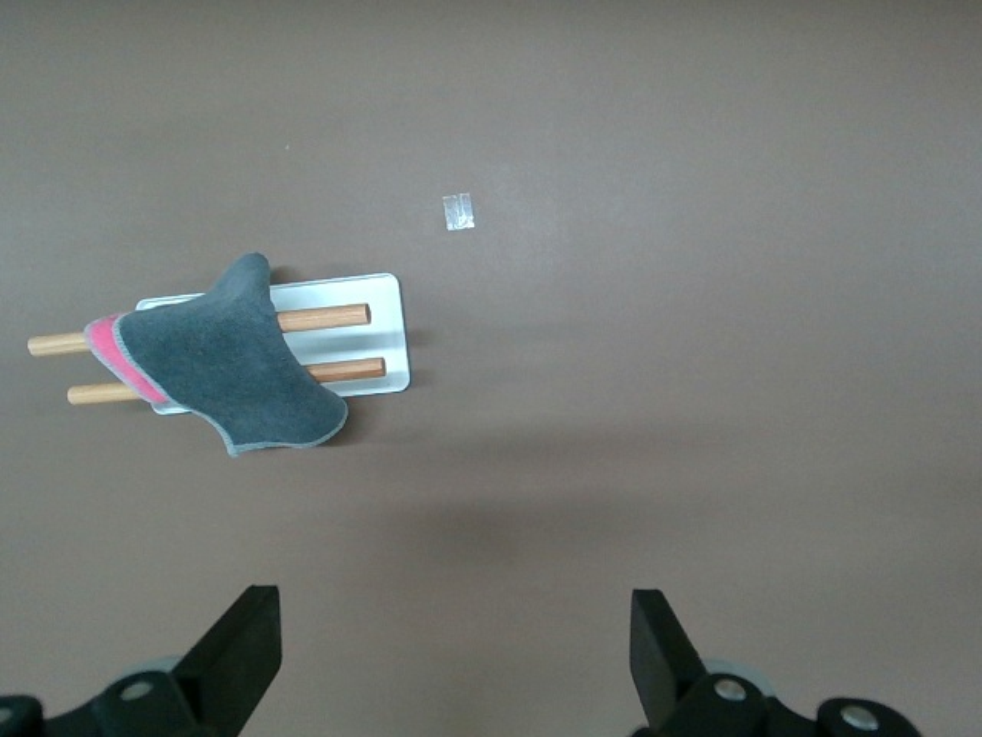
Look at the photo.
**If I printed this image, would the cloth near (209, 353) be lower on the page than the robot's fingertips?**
No

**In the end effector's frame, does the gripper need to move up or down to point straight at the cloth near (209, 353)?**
up

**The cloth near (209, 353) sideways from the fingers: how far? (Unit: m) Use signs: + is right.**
-0.189

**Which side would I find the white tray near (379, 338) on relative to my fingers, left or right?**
left

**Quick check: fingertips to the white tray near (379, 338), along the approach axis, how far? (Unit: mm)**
381

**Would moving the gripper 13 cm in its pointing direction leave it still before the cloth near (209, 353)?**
Yes

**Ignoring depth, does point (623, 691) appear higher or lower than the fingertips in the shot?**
Lower

